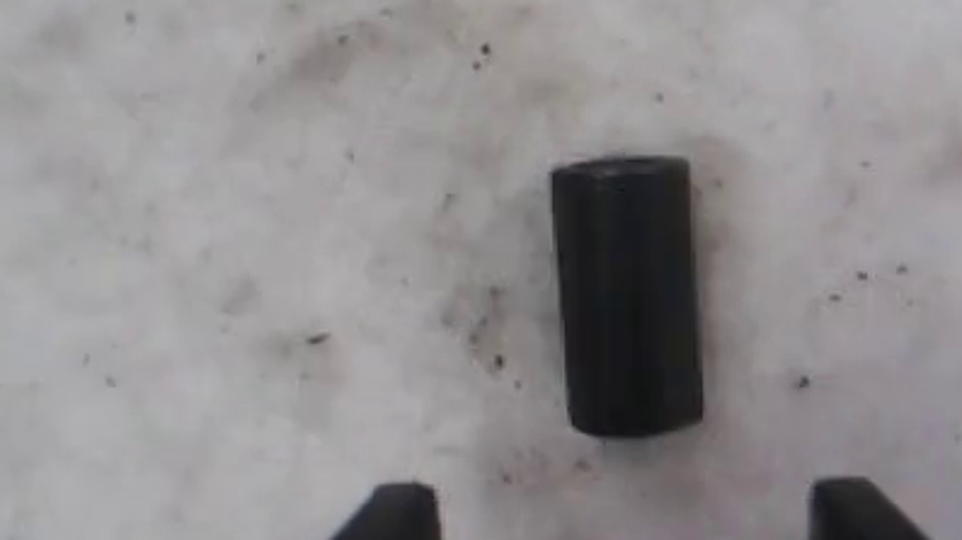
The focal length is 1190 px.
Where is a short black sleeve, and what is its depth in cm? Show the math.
Location: (628, 299)
Opposite edges: (559, 301), (697, 292)
Apparent size = √((697 - 559)² + (301 - 292)²) = 138 px
True size ≈ 1.8 cm
Distance = focal length × true size / apparent size = 1190 × 1.8 / 138 = 15.5 cm
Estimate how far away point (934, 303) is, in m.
0.166
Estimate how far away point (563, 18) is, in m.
0.155
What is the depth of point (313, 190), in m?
0.155
